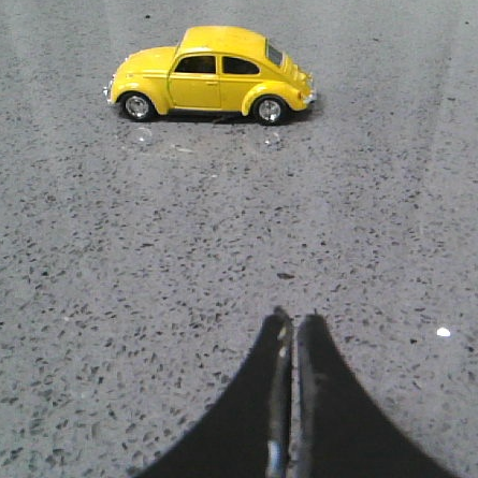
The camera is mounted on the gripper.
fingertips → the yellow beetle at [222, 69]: 18.4cm.
